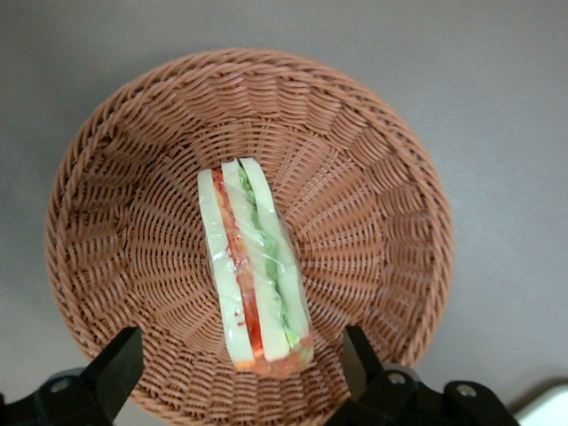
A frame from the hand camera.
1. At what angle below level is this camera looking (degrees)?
78 deg
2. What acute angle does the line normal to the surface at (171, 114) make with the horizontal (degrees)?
27 deg
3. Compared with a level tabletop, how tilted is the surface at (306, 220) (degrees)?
3 deg
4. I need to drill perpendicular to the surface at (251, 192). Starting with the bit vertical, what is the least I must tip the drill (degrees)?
53 deg
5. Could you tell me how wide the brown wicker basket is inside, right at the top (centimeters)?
26.7 centimetres
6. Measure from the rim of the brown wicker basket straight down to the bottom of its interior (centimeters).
4.4 centimetres
